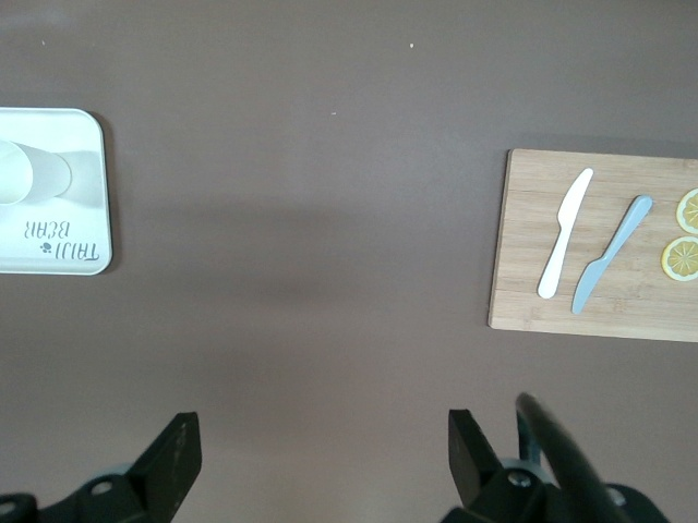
### the tray located at 75,255 vs the point at 477,460, which is further away
the tray located at 75,255

### Not the pixel distance, the real one: how far is the point at 231,300 from the tray located at 75,255? Use cm.
22.5 cm

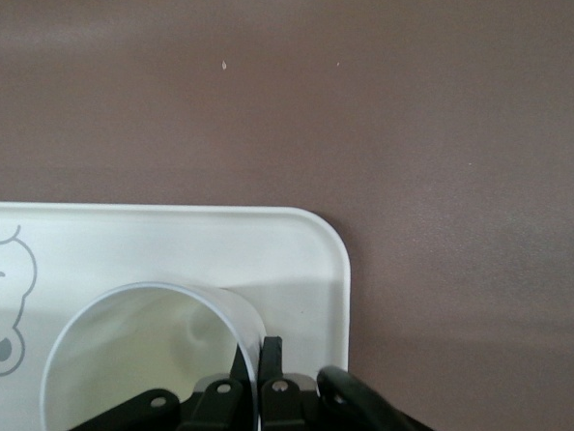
### the point at 99,91 vs the point at 571,179, which is further away
the point at 99,91

### Not the pixel distance, the real one: how far is the cup located at 147,363 from the point at 18,309? Use cm.
9.9 cm

